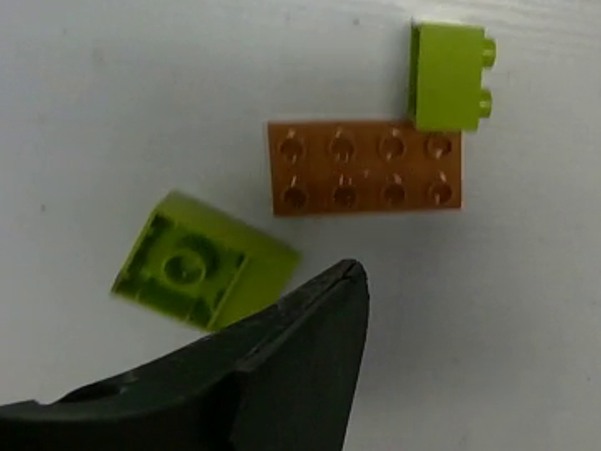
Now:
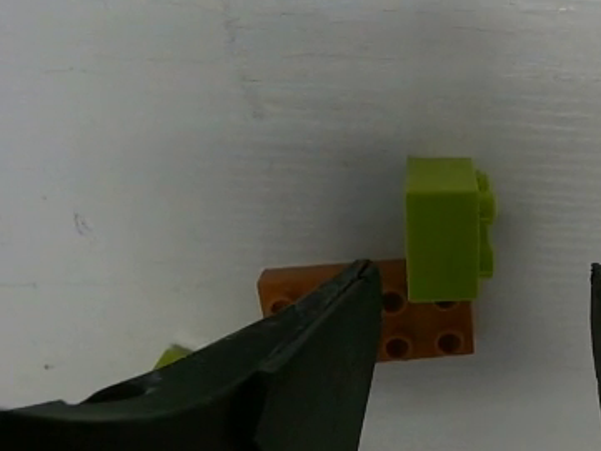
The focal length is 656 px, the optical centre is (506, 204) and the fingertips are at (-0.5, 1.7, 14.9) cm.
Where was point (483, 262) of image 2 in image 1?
[483, 102]
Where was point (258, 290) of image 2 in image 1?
[267, 135]
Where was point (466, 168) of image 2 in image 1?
[468, 29]
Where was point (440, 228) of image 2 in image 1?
[449, 60]
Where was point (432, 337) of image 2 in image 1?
[426, 185]
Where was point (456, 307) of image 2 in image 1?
[451, 153]
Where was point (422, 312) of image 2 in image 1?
[418, 157]
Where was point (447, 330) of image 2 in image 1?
[440, 179]
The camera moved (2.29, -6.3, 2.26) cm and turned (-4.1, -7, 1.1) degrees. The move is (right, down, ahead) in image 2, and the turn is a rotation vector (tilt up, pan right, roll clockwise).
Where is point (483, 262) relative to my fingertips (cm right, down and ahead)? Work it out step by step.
In image 1: (483, 102)
Lens distortion: small
With the camera's turn undone = (483, 102) rotated by (4.1, 7, -1.1) degrees = (561, 53)
Parallax in y = 53 - 262 = -209 px
Pixels from centre = 53 - 204 = -151 px
Depth = (focal length * move down - pixels from centre * move ahead) / parallax = (656 * (-6.3) - (-151) * 2.26) / (-209) = (-4132.8 - (-341.26)) / (-209) = -3791.54 / (-209) = 18.1 cm
Right of the camera = (x - centre x) * depth / focal length = (483 - 506) * 18.1 / 656 = -0.6 cm
Down from the camera = (y - centre y) * depth / focal length = (262 - 204) * 18.1 / 656 = 1.6 cm
Offset = (right, down, depth) - fingertips = (-0.6, 1.6, 18.1) - (-0.5, 1.7, 14.9) = (-0.1, -0.1, 3.2) cm
Between the fingers? no
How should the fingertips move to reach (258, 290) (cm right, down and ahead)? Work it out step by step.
In image 1: (267, 135)
Lens distortion: small
With the camera's turn undone = (267, 135) rotated by (4.1, 7, -1.1) degrees = (351, 94)
Parallax in y = 94 - 290 = -196 px
Pixels from centre = 94 - 204 = -110 px
Depth = (focal length * move down - pixels from centre * move ahead) / parallax = (656 * (-6.3) - (-110) * 2.26) / (-196) = (-4132.8 - (-248.6)) / (-196) = -3884.2 / (-196) = 19.8 cm
Right of the camera = (x - centre x) * depth / focal length = (258 - 506) * 19.8 / 656 = -7.5 cm
Down from the camera = (y - centre y) * depth / focal length = (290 - 204) * 19.8 / 656 = 2.6 cm
Offset = (right, down, depth) - fingertips = (-7.5, 2.6, 19.8) - (-0.5, 1.7, 14.9) = (-7.0, 0.9, 4.9) cm
Between the fingers? no
